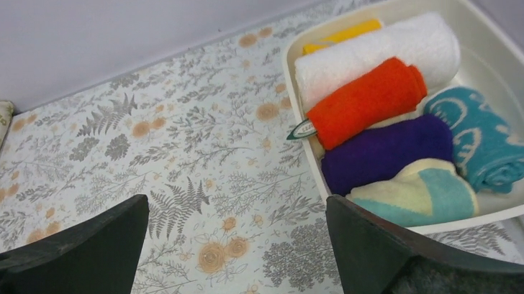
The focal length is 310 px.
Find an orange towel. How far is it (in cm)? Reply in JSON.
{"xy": [382, 95], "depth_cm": 37.6}
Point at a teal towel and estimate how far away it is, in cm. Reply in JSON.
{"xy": [494, 158], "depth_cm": 32.9}
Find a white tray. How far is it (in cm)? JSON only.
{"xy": [499, 72], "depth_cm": 40.6}
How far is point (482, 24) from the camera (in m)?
0.412
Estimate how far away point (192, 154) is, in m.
0.563
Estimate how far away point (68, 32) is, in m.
0.654
